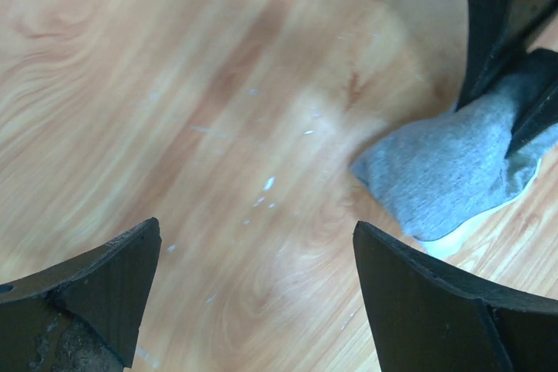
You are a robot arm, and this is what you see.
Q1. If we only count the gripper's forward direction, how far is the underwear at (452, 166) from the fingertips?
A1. 0.030m.

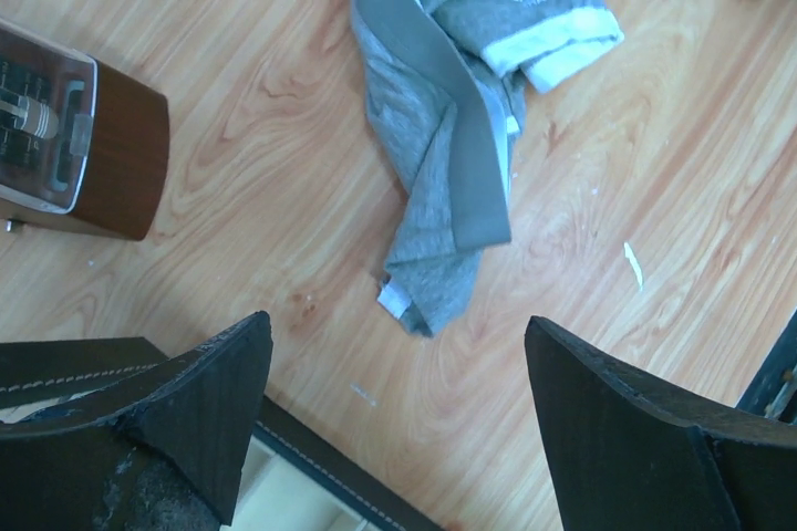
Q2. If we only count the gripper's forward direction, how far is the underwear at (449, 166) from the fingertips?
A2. 0.138m.

